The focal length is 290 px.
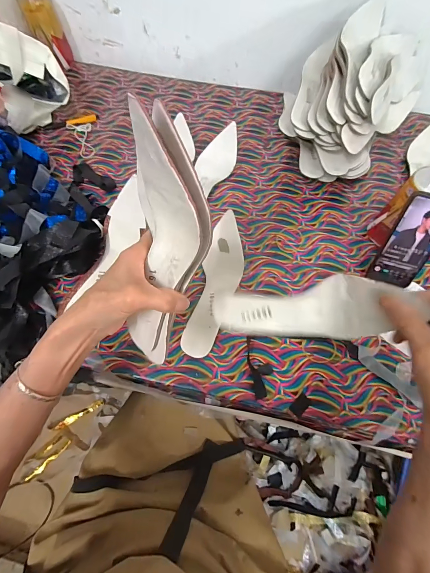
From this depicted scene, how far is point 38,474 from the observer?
3.282 ft

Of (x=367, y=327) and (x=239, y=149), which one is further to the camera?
(x=239, y=149)

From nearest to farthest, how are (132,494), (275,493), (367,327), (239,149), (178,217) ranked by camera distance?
(178,217) → (367,327) → (132,494) → (239,149) → (275,493)

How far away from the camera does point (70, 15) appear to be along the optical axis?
0.72 metres

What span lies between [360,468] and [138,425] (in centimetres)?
87.6

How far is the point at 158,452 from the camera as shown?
50.5cm

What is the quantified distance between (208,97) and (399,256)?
0.61 meters

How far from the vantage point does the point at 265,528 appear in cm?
47.8

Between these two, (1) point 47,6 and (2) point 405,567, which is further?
(1) point 47,6

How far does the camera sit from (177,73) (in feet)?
2.52

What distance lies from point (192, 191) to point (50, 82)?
2.288ft

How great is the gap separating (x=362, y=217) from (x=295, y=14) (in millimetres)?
503

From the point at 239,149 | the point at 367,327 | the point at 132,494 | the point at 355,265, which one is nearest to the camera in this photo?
the point at 367,327

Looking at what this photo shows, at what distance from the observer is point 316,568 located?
917 mm

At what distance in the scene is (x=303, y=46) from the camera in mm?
697

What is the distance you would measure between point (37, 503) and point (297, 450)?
0.91 meters

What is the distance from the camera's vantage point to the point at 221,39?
72.5cm

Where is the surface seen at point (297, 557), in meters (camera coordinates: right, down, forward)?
(0.266, 0.872, 0.931)

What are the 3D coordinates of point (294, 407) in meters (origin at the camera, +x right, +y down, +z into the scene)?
(0.123, 0.186, 0.446)

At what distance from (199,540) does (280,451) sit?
2.301 ft

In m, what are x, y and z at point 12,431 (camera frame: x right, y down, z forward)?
(-0.206, 0.147, 0.294)

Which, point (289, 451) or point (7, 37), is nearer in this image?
point (7, 37)

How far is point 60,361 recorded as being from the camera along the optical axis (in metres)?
0.29
